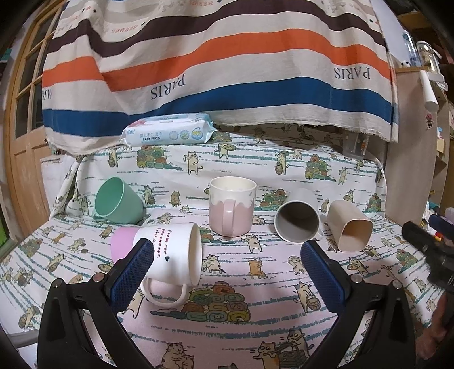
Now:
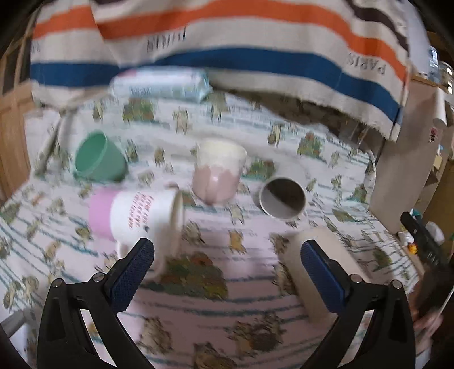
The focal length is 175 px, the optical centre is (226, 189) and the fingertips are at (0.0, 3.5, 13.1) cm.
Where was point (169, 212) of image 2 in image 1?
[188, 242]
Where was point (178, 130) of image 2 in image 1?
[190, 172]
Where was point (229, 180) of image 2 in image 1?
[243, 212]
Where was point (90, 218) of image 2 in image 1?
[112, 255]
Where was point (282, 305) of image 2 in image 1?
[307, 322]
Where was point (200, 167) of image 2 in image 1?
[214, 203]
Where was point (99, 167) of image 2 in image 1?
[118, 209]
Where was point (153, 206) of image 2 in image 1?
[172, 237]
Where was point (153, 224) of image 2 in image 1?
[173, 254]
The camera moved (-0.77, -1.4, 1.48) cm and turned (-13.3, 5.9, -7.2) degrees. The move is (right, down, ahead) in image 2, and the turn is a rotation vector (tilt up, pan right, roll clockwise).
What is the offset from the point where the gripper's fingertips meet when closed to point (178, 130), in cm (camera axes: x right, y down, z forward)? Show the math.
In image 1: (190, 172)
Lens distortion: small
With the camera's turn undone = (190, 172) rotated by (13.3, -5.9, 7.2) degrees = (173, 122)
Parallax in y = 122 - 130 = -8 px, too small to triangulate
Depth by eye ~ 32.6 cm
Right of the camera ~ -9.5 cm
Down from the camera ~ -11.8 cm
Offset = (right, down, depth) - fingertips = (-9.5, -11.8, 32.6) - (0.0, 3.5, 13.1) = (-9.5, -15.3, 19.5) cm
Between the fingers? no
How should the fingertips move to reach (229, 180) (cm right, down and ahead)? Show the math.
In image 1: (243, 212)
Lens distortion: small
With the camera's turn undone = (243, 212) rotated by (13.3, -5.9, 7.2) degrees = (224, 172)
Parallax in y = 172 - 180 = -8 px, too small to triangulate
Depth by eye ~ 27.9 cm
Right of the camera = (x - centre x) * depth / focal length = (229 - 226) * 27.9 / 175 = 0.5 cm
Down from the camera = (y - centre y) * depth / focal length = (180 - 189) * 27.9 / 175 = -1.4 cm
Offset = (right, down, depth) - fingertips = (0.5, -1.4, 27.9) - (0.0, 3.5, 13.1) = (0.5, -4.9, 14.8) cm
Between the fingers? no
